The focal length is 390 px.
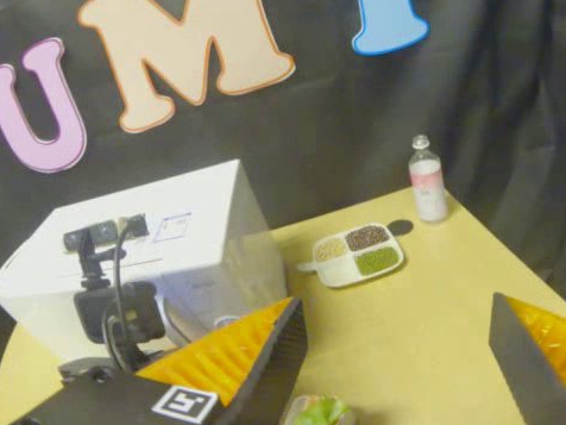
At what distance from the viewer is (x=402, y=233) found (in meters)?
0.695

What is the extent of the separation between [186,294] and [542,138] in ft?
2.777

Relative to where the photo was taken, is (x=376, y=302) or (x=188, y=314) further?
(x=376, y=302)

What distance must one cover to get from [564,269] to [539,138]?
1.630 feet

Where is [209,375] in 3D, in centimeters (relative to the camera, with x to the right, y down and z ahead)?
(-2.5, 5.6, 10.4)

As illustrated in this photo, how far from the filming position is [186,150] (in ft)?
2.404

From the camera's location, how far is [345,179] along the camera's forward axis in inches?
31.39

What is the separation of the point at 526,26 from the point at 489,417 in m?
0.836

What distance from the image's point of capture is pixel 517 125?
2.439 feet

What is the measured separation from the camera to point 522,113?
726 mm

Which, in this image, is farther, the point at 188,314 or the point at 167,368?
the point at 188,314

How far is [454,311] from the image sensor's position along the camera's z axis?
0.503m

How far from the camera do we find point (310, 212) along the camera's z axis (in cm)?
83.4

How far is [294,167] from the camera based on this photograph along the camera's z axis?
2.540ft

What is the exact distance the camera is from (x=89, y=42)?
1.941 feet

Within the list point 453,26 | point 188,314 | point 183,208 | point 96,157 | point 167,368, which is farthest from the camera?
point 96,157

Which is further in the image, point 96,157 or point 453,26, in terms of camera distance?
point 96,157

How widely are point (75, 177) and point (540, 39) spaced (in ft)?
3.570

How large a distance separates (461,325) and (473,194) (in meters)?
0.471

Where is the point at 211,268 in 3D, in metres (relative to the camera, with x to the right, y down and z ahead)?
(-0.079, 0.068, 0.399)

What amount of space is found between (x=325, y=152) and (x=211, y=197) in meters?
0.314

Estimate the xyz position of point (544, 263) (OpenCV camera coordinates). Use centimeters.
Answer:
(73.4, 20.5, 91.3)

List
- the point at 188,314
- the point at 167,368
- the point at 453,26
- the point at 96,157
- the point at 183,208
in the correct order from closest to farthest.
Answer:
the point at 167,368
the point at 188,314
the point at 183,208
the point at 453,26
the point at 96,157
